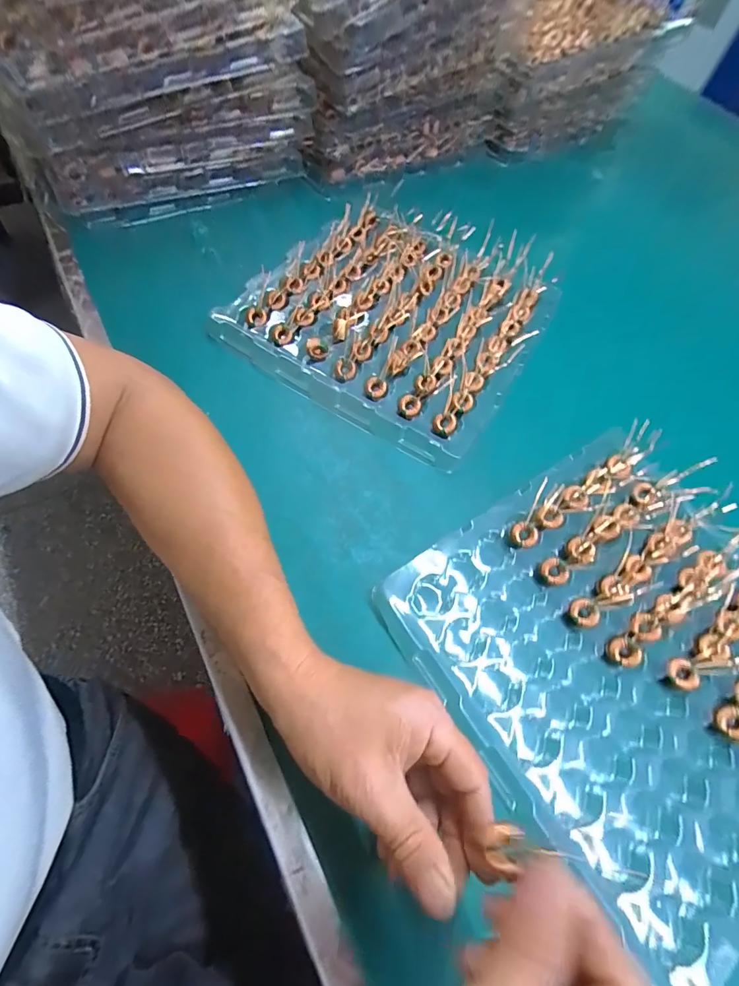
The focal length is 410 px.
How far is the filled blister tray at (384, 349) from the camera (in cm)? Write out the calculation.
Endpoints: (248, 282), (487, 421)
Physical span ≈ 30.2 cm
Span in the image = √((487 - 248)² + (421 - 282)²) = 276 px
Depth = focal length × physical span / span in the image = 410 × 30.2 / 276 = 44.9 cm
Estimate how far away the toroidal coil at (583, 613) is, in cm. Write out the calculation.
Endpoints: (565, 614), (600, 613)
Physical span ≈ 2.7 cm
Span in the image = √((600 - 565)² + (614 - 613)²) = 35 px
Depth = focal length × physical span / span in the image = 410 × 2.7 / 35 = 31.6 cm
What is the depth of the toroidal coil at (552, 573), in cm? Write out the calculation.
Endpoints: (535, 571), (570, 571)
Physical span ≈ 2.8 cm
Span in the image = 570 - 535 = 35 px
Depth = focal length × physical span / span in the image = 410 × 2.8 / 35 = 32.8 cm
